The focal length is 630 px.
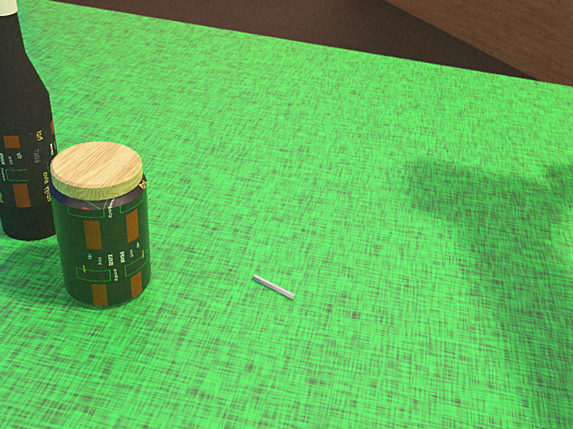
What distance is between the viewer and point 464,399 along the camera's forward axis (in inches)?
19.71

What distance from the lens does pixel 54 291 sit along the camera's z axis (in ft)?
1.845

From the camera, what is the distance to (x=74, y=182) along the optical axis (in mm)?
479

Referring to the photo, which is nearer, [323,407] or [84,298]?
[323,407]

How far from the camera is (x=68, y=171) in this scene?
19.32 inches

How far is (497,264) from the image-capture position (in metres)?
0.646

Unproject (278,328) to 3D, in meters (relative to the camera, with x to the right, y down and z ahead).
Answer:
(-0.006, 0.099, 0.547)

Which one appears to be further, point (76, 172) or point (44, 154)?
point (44, 154)

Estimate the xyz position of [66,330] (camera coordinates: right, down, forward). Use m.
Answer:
(-0.181, 0.096, 0.526)

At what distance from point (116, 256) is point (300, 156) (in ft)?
1.091

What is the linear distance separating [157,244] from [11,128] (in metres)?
0.170

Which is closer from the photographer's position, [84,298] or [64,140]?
[84,298]

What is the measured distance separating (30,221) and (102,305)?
4.90 inches

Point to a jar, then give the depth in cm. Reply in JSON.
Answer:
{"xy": [101, 222], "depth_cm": 49.5}

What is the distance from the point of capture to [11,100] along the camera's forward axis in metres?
0.534

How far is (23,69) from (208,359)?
0.942ft

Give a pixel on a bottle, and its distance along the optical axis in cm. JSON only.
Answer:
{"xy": [14, 119], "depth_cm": 54.1}

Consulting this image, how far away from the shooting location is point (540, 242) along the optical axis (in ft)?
2.243

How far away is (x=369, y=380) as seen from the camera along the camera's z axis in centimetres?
50.8
